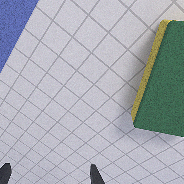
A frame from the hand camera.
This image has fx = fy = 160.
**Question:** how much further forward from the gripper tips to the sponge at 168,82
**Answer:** ~4.2 centimeters

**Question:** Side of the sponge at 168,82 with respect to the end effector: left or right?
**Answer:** right

